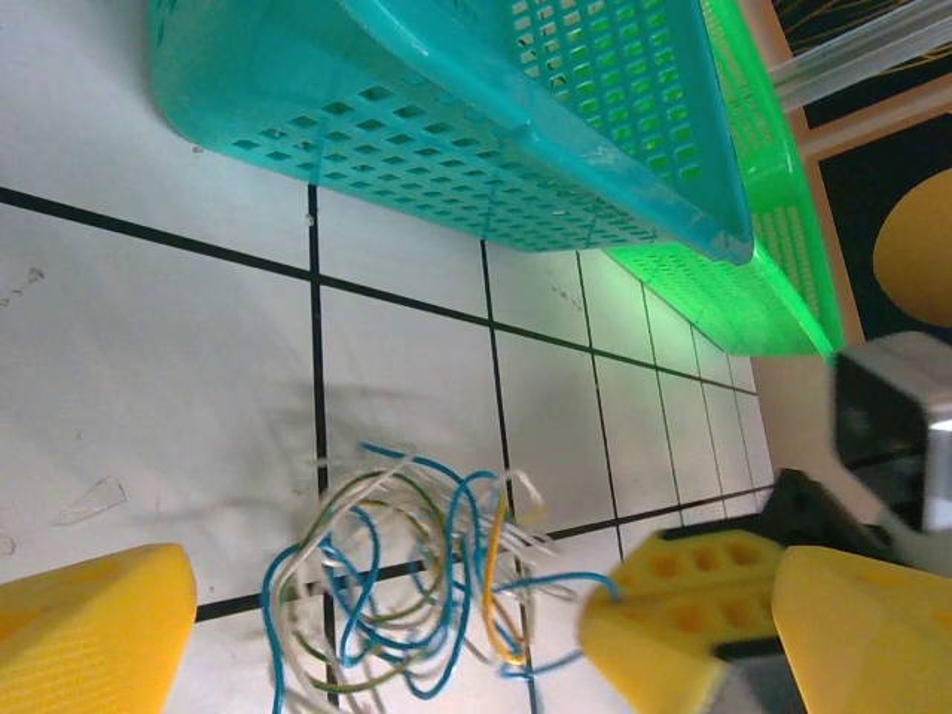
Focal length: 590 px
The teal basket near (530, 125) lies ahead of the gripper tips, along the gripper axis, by 0.06 m.
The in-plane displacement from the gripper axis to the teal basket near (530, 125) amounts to 0.01 m to the right and 0.06 m up.
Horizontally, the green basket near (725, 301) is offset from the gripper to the right.
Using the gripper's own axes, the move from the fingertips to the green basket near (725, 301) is 0.18 m to the right, 0.08 m down and 0.34 m forward.
